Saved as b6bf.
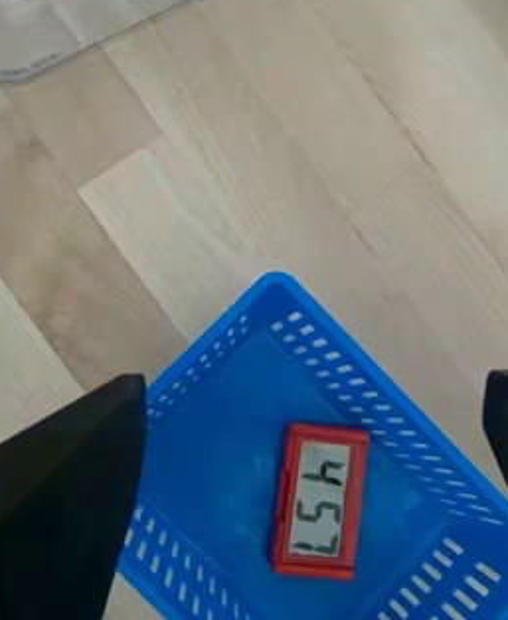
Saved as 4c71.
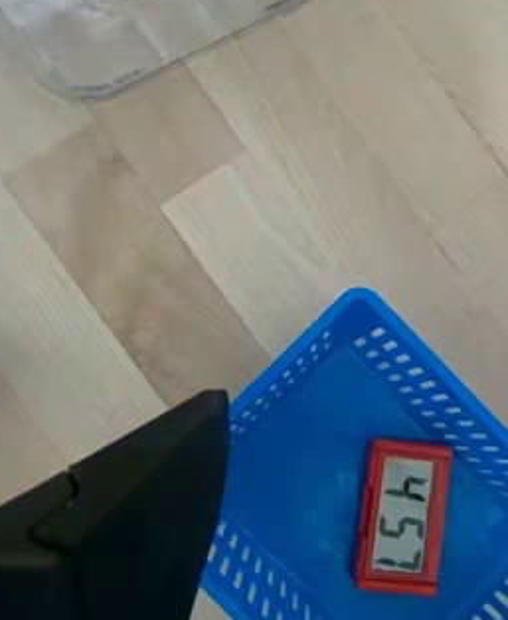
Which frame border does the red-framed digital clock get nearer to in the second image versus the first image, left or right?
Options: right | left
right
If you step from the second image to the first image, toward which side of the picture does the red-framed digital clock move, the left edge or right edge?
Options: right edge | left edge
left edge
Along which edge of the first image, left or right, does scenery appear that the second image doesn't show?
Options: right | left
right
